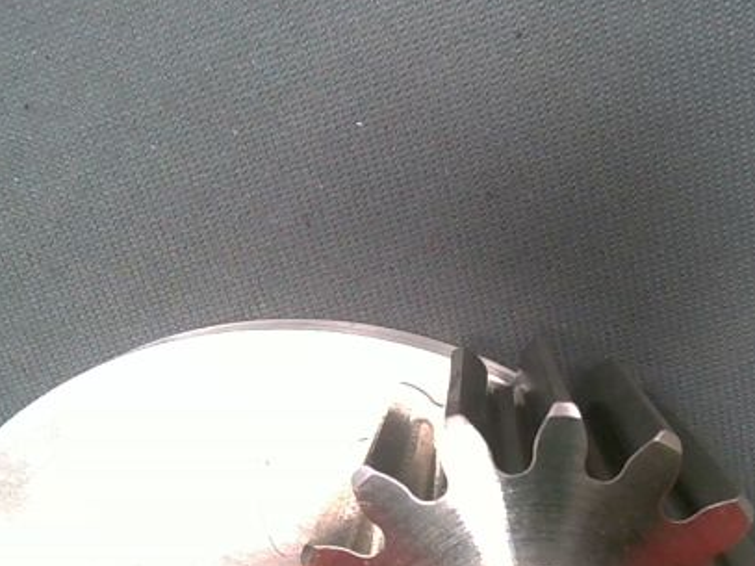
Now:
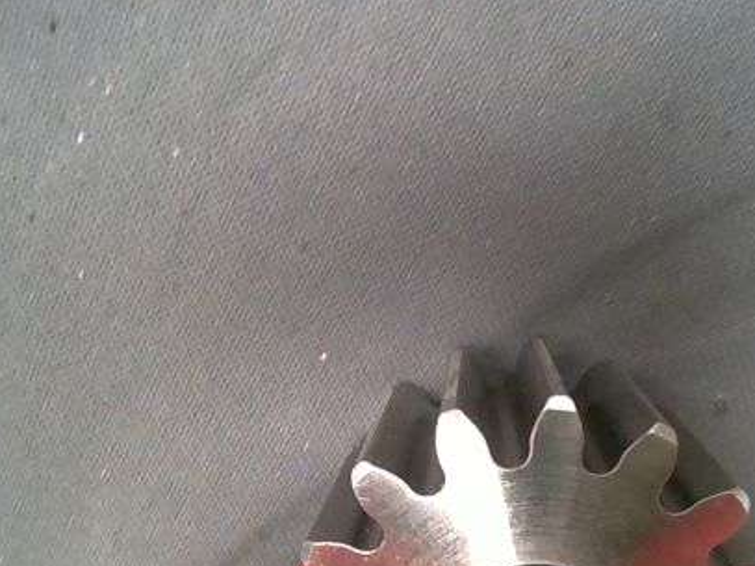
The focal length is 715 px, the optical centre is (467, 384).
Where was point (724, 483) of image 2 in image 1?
on the gripper
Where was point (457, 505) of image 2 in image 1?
moved
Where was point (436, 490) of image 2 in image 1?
moved
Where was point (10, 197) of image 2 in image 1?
out of view
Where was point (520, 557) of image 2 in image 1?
moved
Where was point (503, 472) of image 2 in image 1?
moved
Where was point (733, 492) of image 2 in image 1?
on the gripper
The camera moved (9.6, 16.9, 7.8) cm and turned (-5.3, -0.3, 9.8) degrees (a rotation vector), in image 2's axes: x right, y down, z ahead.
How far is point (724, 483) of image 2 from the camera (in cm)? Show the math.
In image 1: it moves with the camera, so can't triangulate
Depth ≈ 7.1 cm
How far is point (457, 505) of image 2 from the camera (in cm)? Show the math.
In image 1: it moved, so can't triangulate
Depth ≈ 6.9 cm
